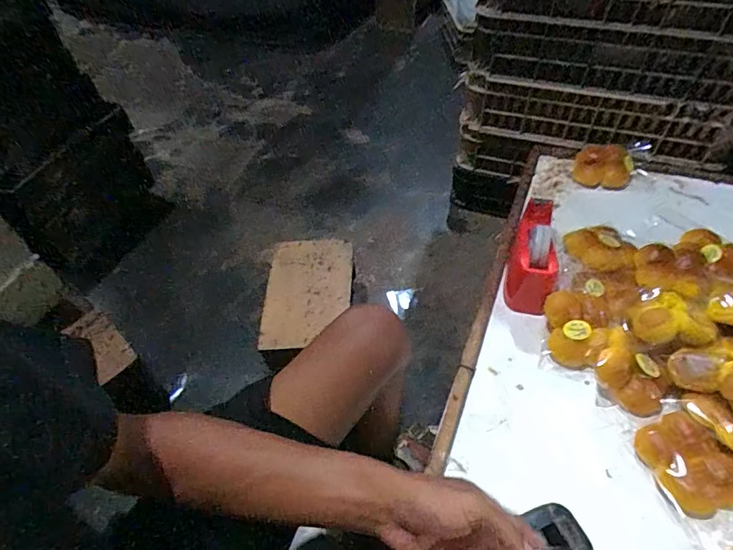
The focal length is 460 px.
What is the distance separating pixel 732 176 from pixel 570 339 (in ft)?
2.001

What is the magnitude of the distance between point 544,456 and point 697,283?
36.4cm

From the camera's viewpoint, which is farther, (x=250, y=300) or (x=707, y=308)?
(x=250, y=300)

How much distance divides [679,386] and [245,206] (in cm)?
110.4

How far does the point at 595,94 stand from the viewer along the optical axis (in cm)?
95.0

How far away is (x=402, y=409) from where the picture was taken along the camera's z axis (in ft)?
2.243

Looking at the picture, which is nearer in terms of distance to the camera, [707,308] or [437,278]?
[707,308]

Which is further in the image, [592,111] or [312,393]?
[592,111]

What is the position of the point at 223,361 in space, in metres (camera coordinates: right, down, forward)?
(-0.286, 0.173, 0.909)

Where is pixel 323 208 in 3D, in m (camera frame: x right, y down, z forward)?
(-0.124, -0.193, 1.332)

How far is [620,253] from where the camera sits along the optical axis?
79.7 centimetres

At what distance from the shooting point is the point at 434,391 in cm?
70.8

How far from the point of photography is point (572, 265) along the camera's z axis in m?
0.790

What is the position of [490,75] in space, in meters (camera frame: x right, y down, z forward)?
(0.270, -0.434, 0.993)

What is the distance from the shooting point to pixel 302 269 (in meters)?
0.997

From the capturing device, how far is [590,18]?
2.737 ft

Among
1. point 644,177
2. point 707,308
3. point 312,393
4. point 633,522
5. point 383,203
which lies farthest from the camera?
point 383,203

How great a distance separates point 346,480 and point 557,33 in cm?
89.5

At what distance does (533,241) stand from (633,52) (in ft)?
1.458

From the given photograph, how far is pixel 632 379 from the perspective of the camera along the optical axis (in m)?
0.656

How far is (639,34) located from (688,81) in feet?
0.465

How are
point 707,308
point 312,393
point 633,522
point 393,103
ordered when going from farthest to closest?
point 393,103
point 707,308
point 633,522
point 312,393

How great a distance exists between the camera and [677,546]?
1.802 ft
